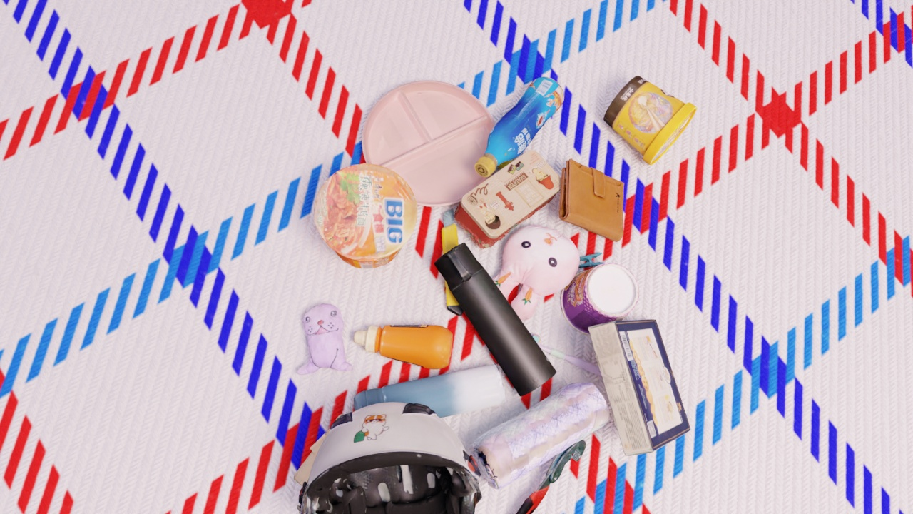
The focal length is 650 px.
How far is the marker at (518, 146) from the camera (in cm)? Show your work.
Opposite edges: (529, 123), (496, 169)
Physical size parallel to the image plane ~ 9.7 cm
Size in the image = sqrt((529 - 496)**2 + (169 - 123)**2) = 57 px
Distance = focal length * physical size / size in the image = 650 * 9.7 / 57 = 110.6 cm
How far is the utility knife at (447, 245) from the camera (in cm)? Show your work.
Opposite edges: (449, 208), (453, 313)
Physical size parallel to the image plane ~ 16.8 cm
Size in the image = sqrt((453 - 449)**2 + (313 - 208)**2) = 105 px
Distance = focal length * physical size / size in the image = 650 * 16.8 / 105 = 104.0 cm
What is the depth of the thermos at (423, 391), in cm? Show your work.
Opposite edges: (352, 408), (504, 379)
Physical size parallel to the image plane ~ 22.9 cm
Size in the image = sqrt((504 - 352)**2 + (408 - 379)**2) = 155 px
Distance = focal length * physical size / size in the image = 650 * 22.9 / 155 = 96.0 cm
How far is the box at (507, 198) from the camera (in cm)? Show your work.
Opposite edges: (466, 230), (549, 165)
Physical size parallel to the image plane ~ 17.2 cm
Size in the image = sqrt((549 - 466)**2 + (230 - 165)**2) = 105 px
Distance = focal length * physical size / size in the image = 650 * 17.2 / 105 = 106.5 cm
